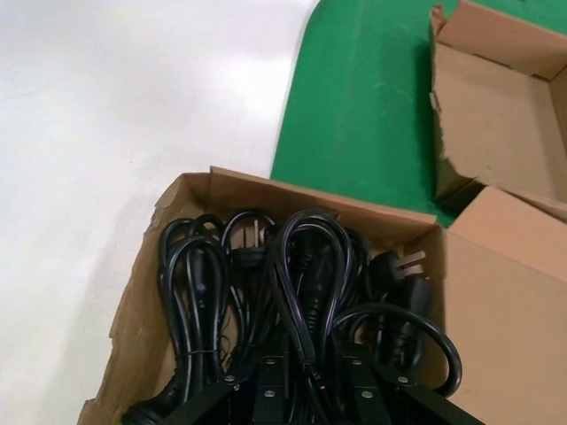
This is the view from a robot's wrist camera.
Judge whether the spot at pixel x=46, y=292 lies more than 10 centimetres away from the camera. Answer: yes
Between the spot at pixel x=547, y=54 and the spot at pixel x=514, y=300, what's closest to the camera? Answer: spot at pixel x=514, y=300
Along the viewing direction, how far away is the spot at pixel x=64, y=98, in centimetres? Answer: 30.7
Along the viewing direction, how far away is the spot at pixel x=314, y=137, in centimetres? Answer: 34.3
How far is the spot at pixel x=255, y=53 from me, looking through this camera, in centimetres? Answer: 37.7
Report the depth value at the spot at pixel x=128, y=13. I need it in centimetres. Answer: 36.3
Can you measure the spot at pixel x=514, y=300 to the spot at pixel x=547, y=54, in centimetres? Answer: 34.6
